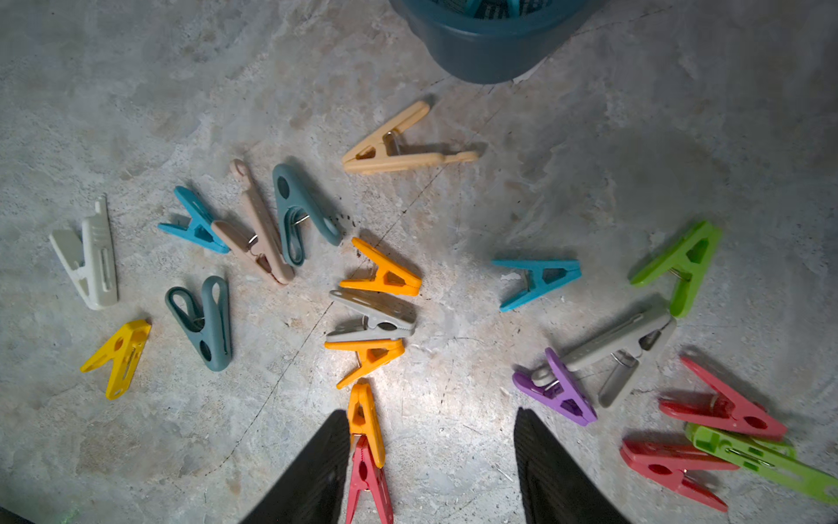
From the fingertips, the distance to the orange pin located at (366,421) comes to 4 inches.
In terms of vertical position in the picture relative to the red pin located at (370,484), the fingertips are further up.
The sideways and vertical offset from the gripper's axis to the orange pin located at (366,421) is 1 inch left and 3 inches down.
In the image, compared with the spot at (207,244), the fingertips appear lower.
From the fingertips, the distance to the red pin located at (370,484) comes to 5 inches.
